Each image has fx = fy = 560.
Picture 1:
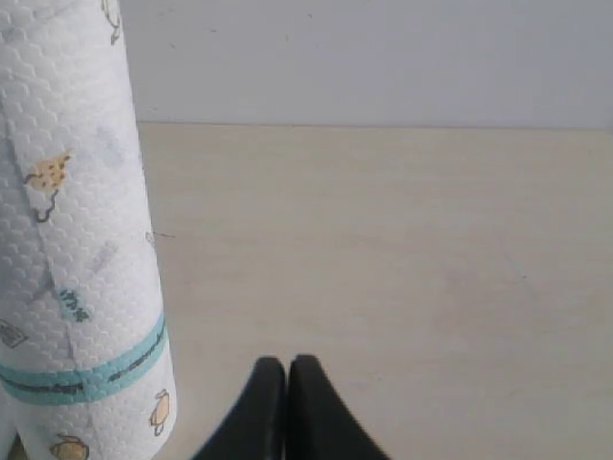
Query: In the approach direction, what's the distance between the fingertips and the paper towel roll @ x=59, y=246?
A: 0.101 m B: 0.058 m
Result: A
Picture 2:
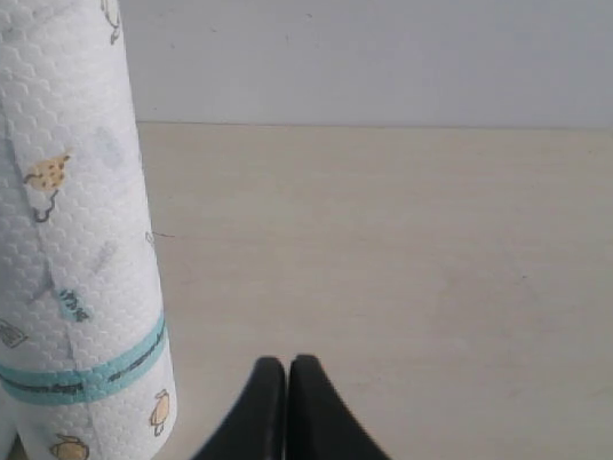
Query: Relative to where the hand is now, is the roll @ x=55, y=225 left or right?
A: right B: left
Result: B
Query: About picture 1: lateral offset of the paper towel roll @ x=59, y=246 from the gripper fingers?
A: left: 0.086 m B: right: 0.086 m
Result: A
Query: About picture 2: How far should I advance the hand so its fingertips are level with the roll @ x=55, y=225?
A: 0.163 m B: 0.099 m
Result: B
